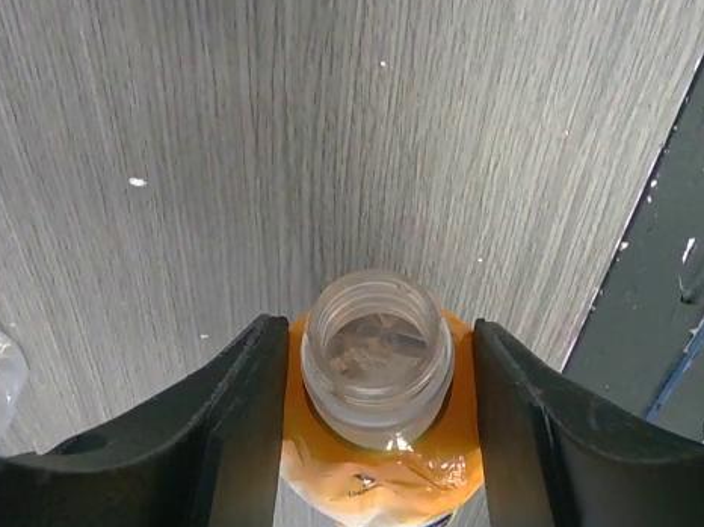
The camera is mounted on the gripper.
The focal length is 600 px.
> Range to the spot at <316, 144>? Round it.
about 21 centimeters
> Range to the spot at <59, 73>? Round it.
about 19 centimeters
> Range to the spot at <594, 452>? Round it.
about 6 centimeters
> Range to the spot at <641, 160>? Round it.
about 21 centimeters
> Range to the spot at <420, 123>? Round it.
about 20 centimeters
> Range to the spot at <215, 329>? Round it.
about 27 centimeters
